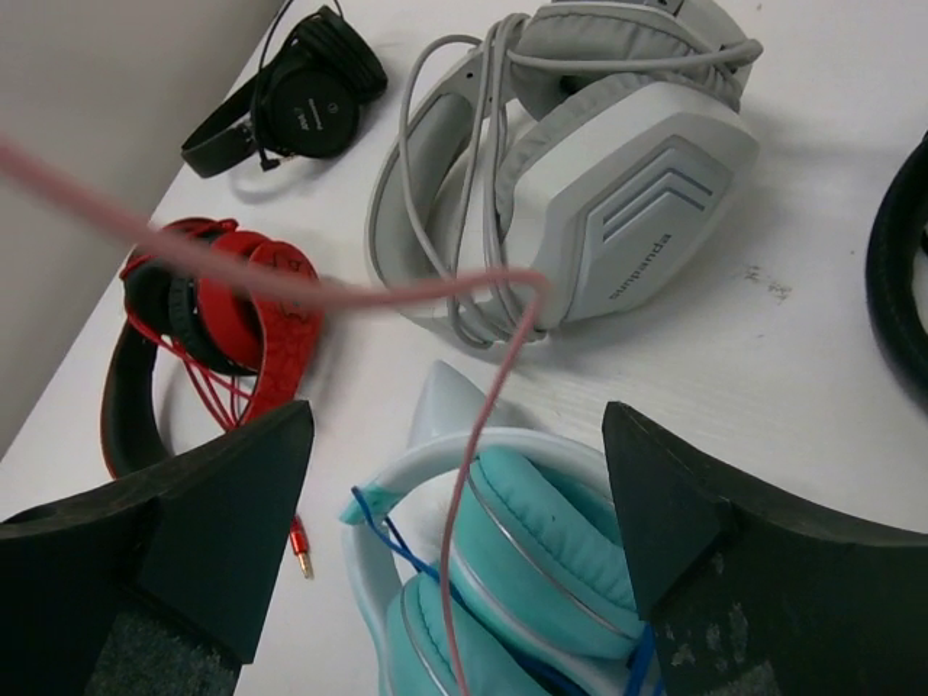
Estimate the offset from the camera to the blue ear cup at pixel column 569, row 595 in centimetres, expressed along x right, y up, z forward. 2.9, -7.8, 17.6
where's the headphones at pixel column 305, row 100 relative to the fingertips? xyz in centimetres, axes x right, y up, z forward -11.8, 19.4, 25.8
